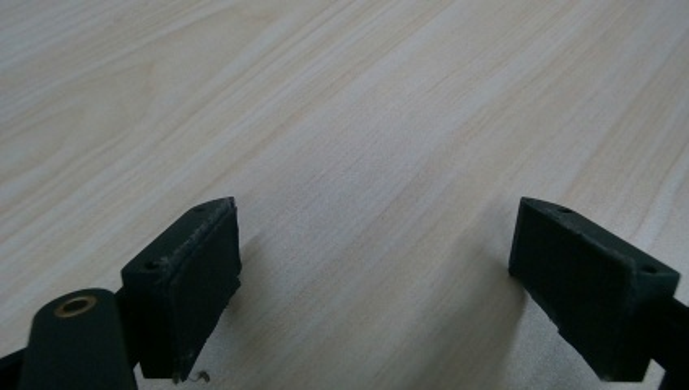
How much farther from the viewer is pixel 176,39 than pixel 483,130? ~2.0 cm
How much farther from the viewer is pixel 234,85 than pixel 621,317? ~7.5 cm
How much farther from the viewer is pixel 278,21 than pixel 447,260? ~4.5 cm
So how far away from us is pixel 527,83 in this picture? ~13.8 cm
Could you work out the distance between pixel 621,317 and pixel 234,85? ~13.7 cm
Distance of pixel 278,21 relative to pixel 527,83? ~10.7 cm
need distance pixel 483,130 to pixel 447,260 ~5.2 cm
